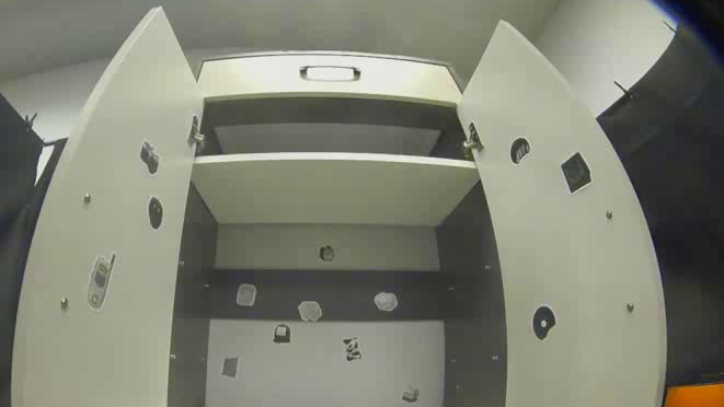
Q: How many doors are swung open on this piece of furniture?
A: Two doors are swung open.
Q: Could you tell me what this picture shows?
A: A pale cabinet stands open with a drawer at the top, a shelf inside, and small stickers on its doors and back.
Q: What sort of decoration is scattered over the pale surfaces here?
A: Small dark and grey picture stickers
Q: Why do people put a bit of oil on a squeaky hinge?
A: Oil reduces the friction between the moving parts, which quiets the squeak.
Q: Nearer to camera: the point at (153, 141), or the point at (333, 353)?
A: the point at (153, 141)
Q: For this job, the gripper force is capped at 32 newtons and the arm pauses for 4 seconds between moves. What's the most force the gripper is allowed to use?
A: The gripper may use at most 32 newtons.
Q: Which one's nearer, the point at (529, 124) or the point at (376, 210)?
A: the point at (529, 124)
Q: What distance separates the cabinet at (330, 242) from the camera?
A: 74.7cm
